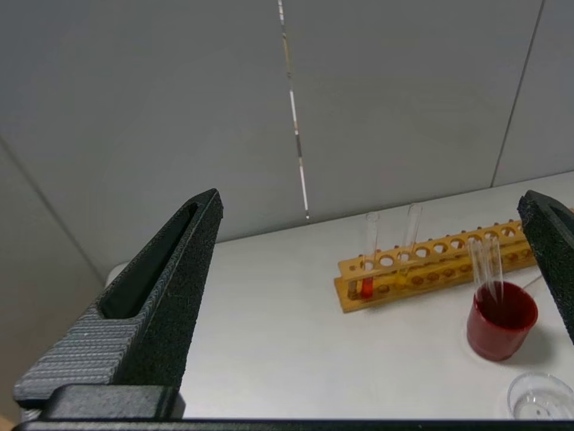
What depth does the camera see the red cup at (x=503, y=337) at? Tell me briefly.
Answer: Looks like 49.4 cm.
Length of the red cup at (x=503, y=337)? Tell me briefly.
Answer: About 10.9 cm.
